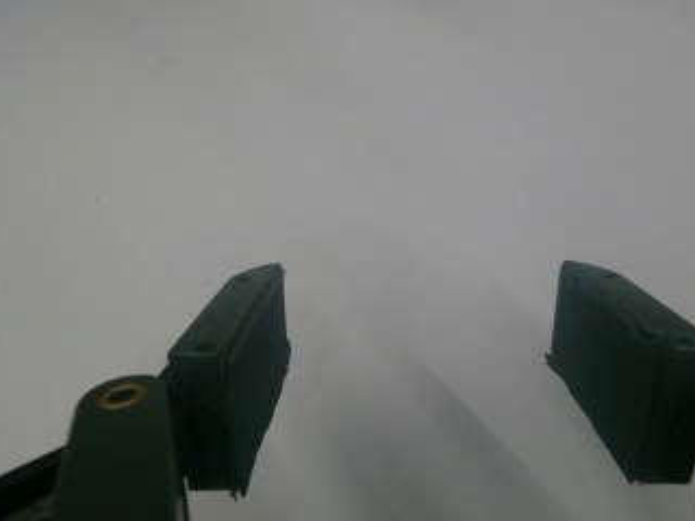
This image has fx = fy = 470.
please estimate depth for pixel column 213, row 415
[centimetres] 7 centimetres.
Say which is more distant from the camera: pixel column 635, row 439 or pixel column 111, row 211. Pixel column 111, row 211.
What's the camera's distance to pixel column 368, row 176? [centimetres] 18 centimetres.
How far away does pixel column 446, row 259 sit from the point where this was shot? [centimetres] 16 centimetres.
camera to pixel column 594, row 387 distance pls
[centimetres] 8 centimetres.
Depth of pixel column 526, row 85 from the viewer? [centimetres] 22 centimetres.
